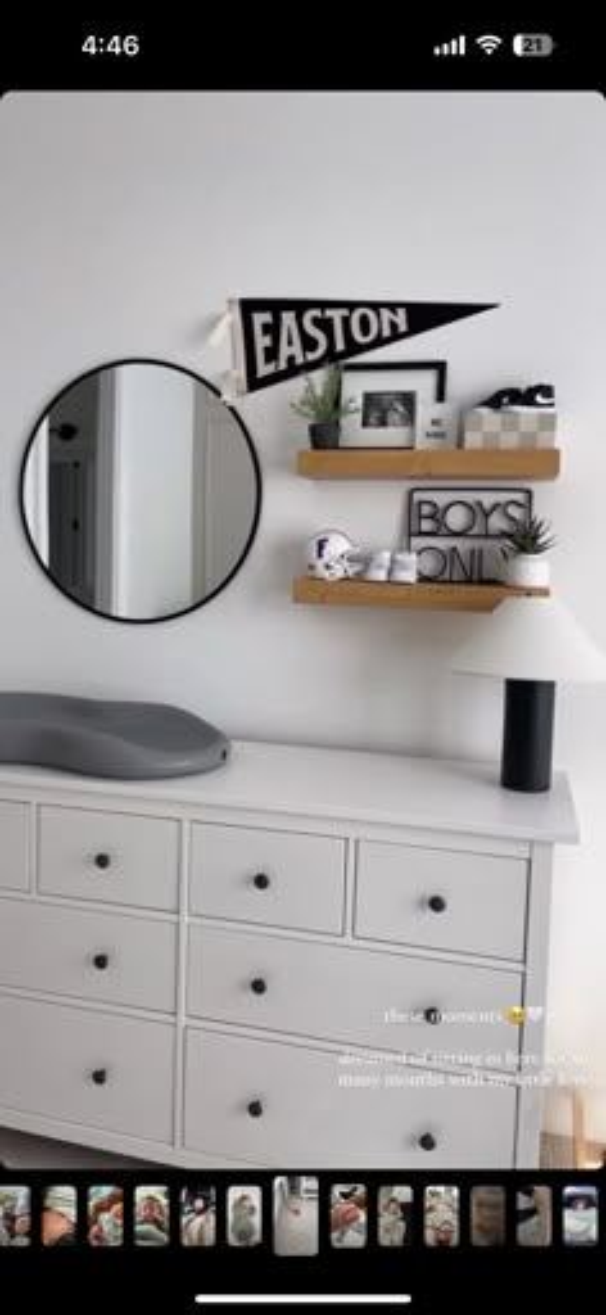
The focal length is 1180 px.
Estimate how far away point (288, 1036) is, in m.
2.636
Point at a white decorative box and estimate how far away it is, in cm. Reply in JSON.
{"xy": [509, 427], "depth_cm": 284.0}
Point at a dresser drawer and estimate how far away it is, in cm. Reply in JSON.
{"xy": [355, 997], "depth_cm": 258.5}
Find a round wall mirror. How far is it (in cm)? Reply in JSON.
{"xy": [139, 491], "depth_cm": 319.9}
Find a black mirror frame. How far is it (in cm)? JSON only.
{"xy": [252, 517], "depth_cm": 315.0}
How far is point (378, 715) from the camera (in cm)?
311.1
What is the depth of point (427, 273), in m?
2.983
